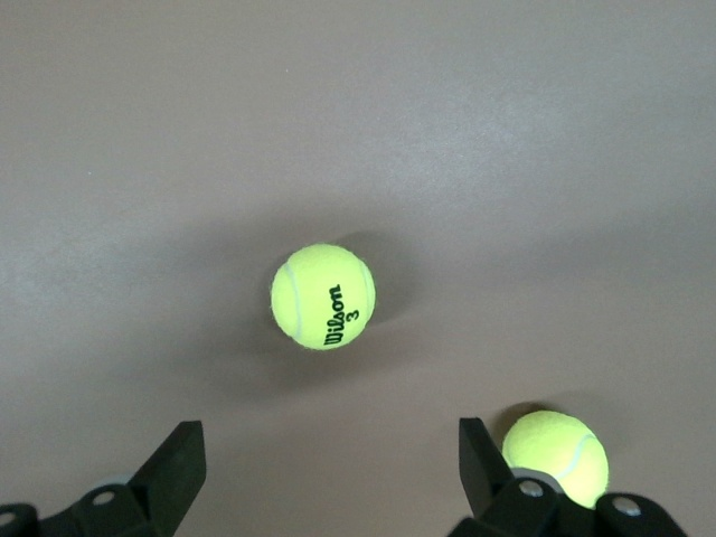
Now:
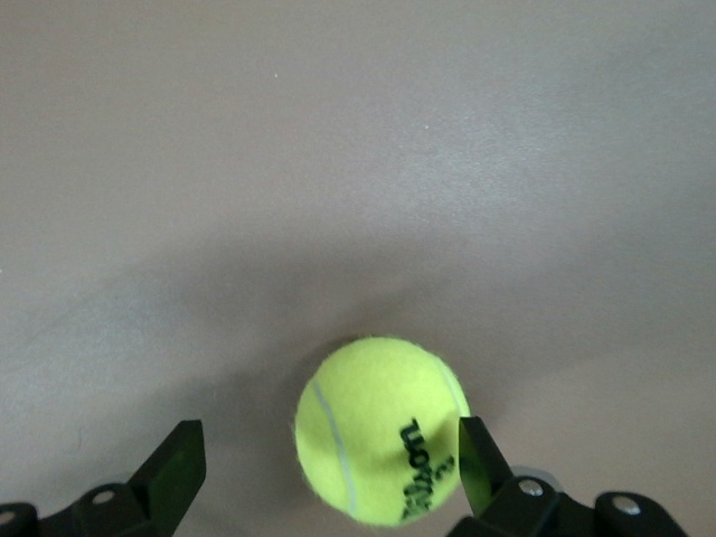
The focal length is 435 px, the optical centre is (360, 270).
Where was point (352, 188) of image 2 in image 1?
[325, 152]
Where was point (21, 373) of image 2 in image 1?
[97, 243]
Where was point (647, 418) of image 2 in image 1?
[489, 321]
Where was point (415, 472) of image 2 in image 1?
[335, 313]
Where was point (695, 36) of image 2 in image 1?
[548, 86]
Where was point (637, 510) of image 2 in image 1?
on the gripper
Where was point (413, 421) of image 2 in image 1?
[337, 285]
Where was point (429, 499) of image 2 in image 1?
[341, 331]
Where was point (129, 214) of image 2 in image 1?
[179, 148]
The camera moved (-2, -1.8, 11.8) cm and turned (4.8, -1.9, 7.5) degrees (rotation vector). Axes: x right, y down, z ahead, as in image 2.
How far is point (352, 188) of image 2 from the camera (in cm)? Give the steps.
Match in image 1: (325, 152)
Lens distortion: small
Without the rotation = (325, 152) rotated by (-4.8, 1.9, -7.5) degrees = (328, 195)
Disparity in x = 328 - 352 = -24 px
Pixels from centre = 328 - 360 = -32 px
Depth = (focal length * move right - pixels from centre * move ahead) / disparity = (435 * (-2) - (-32) * 11.8) / (-24) = (-870 - (-377.6)) / (-24) = -492.4 / (-24) = 20.5 cm
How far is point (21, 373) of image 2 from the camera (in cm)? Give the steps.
Match in image 1: (97, 243)
Lens distortion: small
Without the rotation = (97, 243) rotated by (-4.8, 1.9, -7.5) degrees = (117, 313)
Disparity in x = 117 - 21 = 96 px
Pixels from centre = 117 - 360 = -243 px
Depth = (focal length * move right - pixels from centre * move ahead) / disparity = (435 * (-2) - (-243) * 11.8) / 96 = (-870 - (-2867.4)) / 96 = 1997.4 / 96 = 20.8 cm
